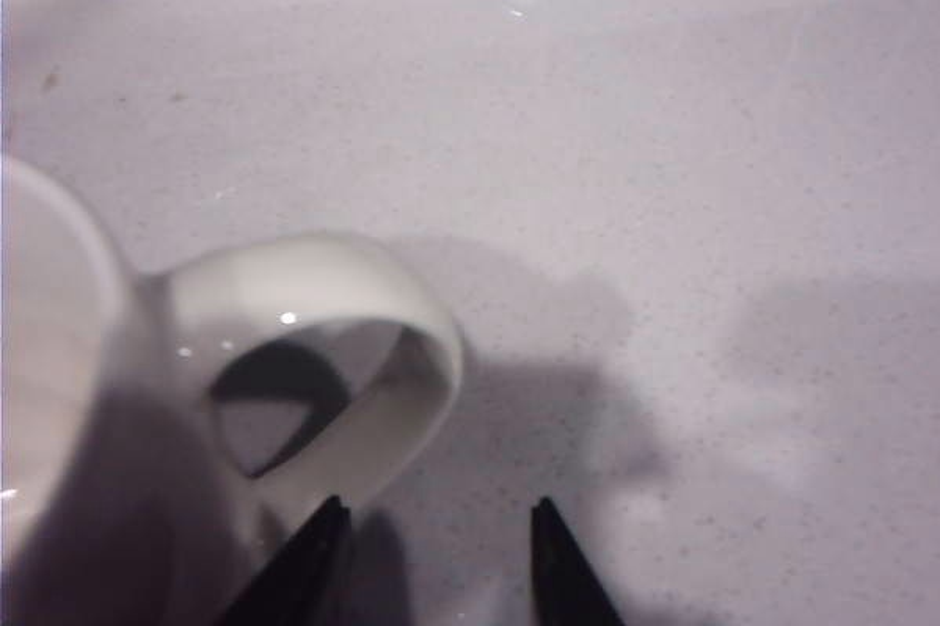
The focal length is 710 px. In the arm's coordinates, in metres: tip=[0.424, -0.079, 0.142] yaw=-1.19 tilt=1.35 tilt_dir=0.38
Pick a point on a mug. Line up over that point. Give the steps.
Mug: pixel (96, 408)
Going straight down, the gripper lands: below the image
Error right in the image ≈ -0.033 m
Error up in the image ≈ -0.003 m
Image right, in the arm's axes = (cos(yaw), sin(yaw)) = (cos(-1.19), sin(-1.19)) = (0.372, -0.928)
Image up, in the arm's axes = (-sin(yaw), cos(yaw)) = (0.928, 0.372)
Move = error right × image right + error up × image up = -0.033 × (0.372, -0.928) + (-0.003) × (0.928, 0.372) = (-0.015, 0.030) m
New position = tip + move = (0.424, -0.079) + (-0.015, 0.030) = (0.409, -0.049) m
Distance to move = √((-0.015)² + 0.030²) = 0.034 m
Lined up before moving (within 0.02 m)? 0.034 ≥ 0.02, so no
